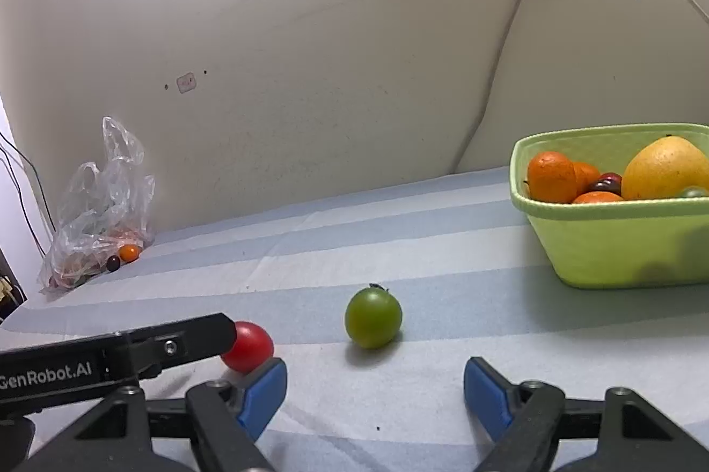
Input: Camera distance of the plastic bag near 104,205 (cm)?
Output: 53.0 centimetres from the camera.
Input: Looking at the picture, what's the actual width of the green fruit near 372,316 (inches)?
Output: Something like 1.2 inches.
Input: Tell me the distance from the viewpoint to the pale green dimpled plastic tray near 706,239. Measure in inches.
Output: I'd say 5.4 inches.
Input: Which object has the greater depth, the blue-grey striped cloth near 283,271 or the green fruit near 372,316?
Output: My answer is the blue-grey striped cloth.
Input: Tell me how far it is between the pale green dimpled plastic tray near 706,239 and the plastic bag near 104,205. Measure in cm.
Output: Straight line: 71.2 centimetres.
